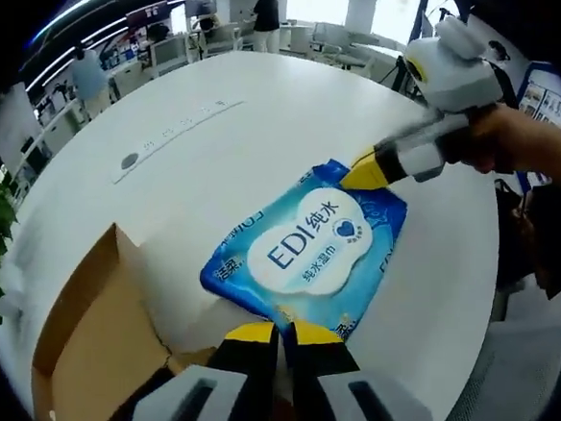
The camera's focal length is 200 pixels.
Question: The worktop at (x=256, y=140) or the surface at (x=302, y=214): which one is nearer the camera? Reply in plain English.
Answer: Between the worktop at (x=256, y=140) and the surface at (x=302, y=214), the one more in the foreground is the surface at (x=302, y=214).

